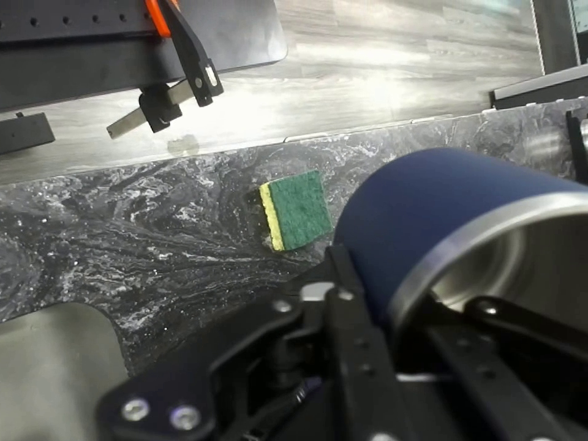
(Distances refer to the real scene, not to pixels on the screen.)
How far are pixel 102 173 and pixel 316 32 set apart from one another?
6.447 ft

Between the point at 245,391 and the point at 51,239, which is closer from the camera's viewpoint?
the point at 245,391

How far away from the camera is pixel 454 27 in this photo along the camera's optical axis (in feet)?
10.616

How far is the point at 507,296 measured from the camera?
8.30 inches

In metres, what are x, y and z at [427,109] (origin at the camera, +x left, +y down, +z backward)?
(-0.830, -0.692, -2.854)

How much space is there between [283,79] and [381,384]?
6.314 ft

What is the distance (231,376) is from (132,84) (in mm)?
379

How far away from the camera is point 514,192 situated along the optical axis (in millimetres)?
122

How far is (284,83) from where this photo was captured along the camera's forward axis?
190.7cm

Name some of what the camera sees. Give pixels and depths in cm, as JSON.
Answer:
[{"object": "mug", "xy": [429, 195], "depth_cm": 14.0}]

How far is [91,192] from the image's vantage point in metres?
0.334

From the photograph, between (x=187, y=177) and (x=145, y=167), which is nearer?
(x=145, y=167)

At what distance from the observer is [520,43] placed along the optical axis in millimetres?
4286

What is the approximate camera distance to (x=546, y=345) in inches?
4.29

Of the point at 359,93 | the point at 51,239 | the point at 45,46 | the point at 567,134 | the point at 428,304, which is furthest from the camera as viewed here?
the point at 359,93

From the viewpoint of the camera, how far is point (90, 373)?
0.420 m

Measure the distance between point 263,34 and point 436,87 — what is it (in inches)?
105.70

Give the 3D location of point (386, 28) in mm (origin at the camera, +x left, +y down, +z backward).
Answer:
(-516, -1082, -2559)
